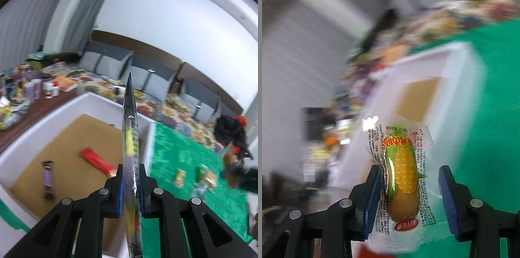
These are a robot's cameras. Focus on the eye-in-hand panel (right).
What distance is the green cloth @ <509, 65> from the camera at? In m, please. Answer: The distance from the camera to the green cloth @ <509, 65> is 0.378 m.
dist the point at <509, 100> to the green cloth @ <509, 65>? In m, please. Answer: The green cloth @ <509, 65> lies at a distance from the point at <509, 100> of about 0.119 m.
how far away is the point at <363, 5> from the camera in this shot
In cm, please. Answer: From the lens, the point at <363, 5> is about 147.2 cm away.
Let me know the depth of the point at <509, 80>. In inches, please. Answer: In camera coordinates, the point at <509, 80> has a depth of 14.4 in.
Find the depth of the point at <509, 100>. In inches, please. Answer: The point at <509, 100> lies at roughly 13.7 in from the camera.
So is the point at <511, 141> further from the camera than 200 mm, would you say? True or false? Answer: true
